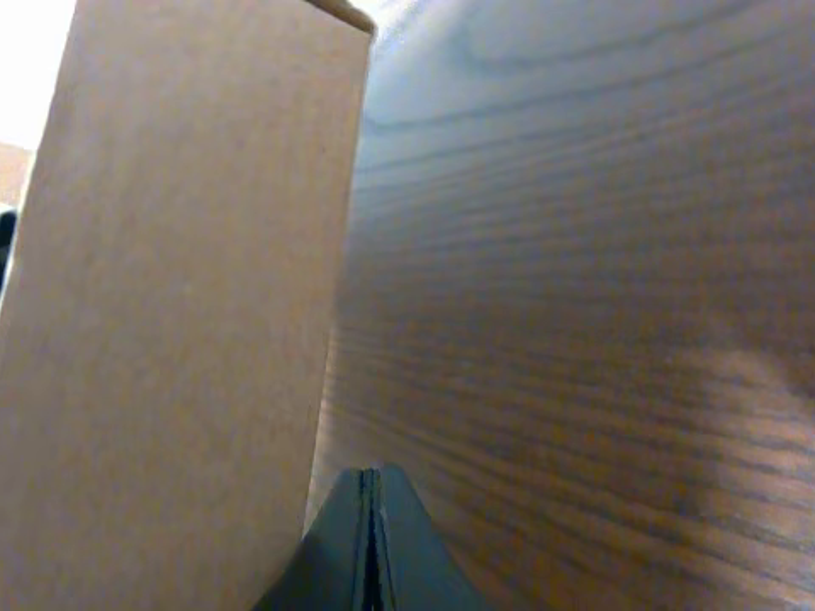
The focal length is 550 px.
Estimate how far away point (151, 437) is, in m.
0.07
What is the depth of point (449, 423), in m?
0.20
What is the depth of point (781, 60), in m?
0.12
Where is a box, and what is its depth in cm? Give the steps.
Position in the image: (133, 491)
Edge pixels: (8, 287), (329, 334)
Span in pixels = √((329 - 8)² + (334 - 287)²) = 324 px
Real span ≈ 4.4 cm
Distance = focal length · real span / span in pixels = 550 · 4.4 / 324 = 7.5 cm
